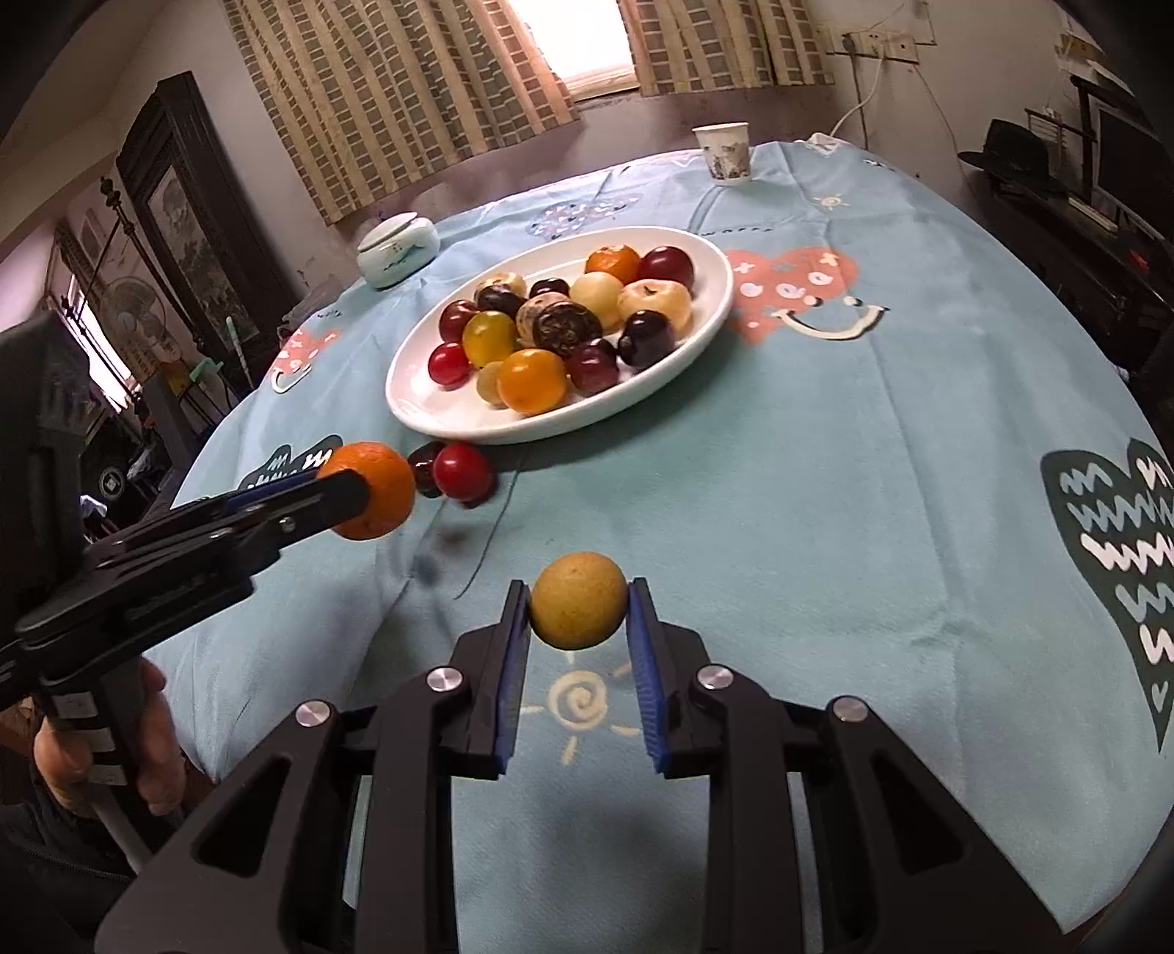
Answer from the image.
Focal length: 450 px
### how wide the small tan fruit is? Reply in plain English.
The small tan fruit: about 25 mm.

